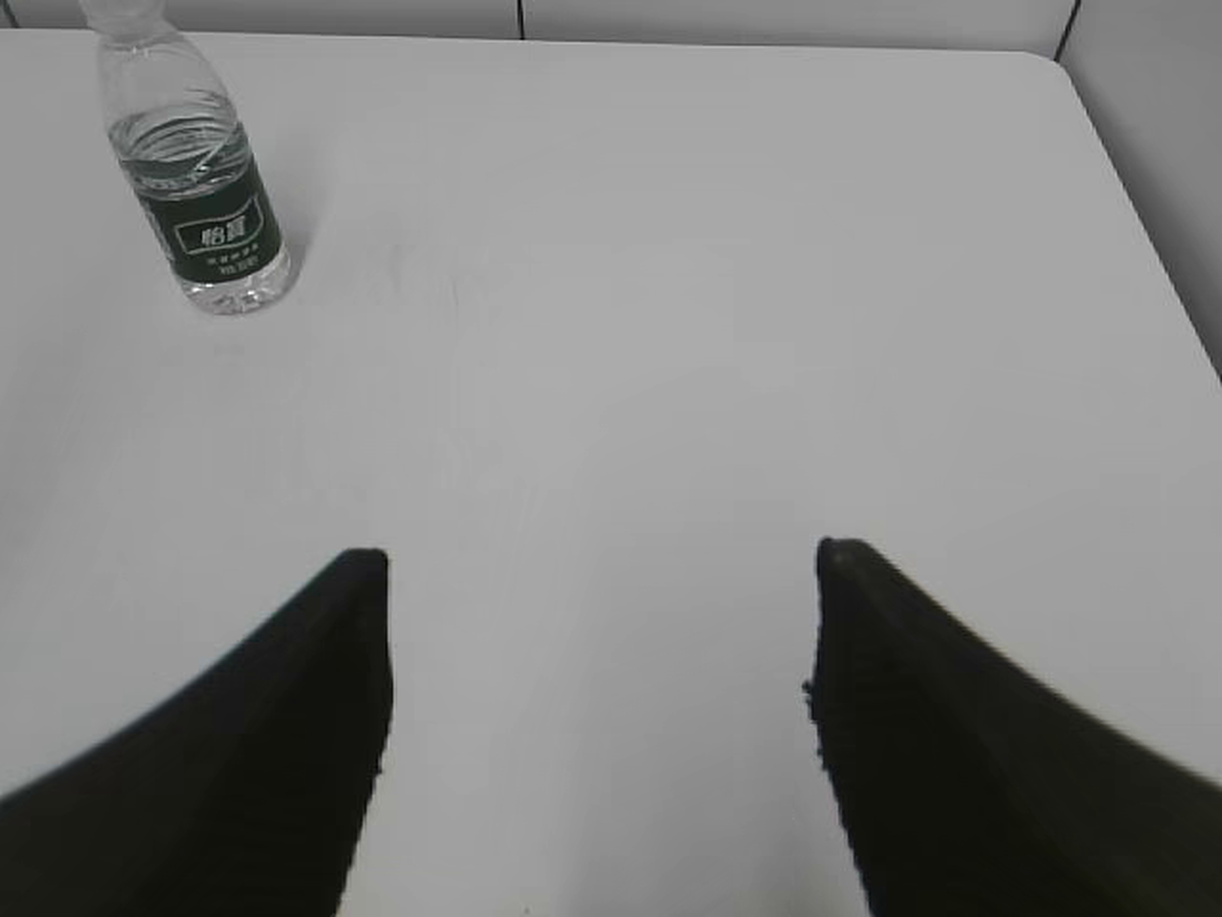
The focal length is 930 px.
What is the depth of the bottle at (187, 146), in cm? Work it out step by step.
Actual size ~ 5.7 cm
Edge pixels: (122, 174), (242, 123)
Size in the image = sqrt((242 - 122)**2 + (174 - 123)**2) = 130 px
Distance = focal length * actual size / size in the image = 930 * 5.7 / 130 = 40.8 cm
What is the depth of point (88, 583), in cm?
39.5
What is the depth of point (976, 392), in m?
0.464
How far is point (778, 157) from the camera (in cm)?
58.9
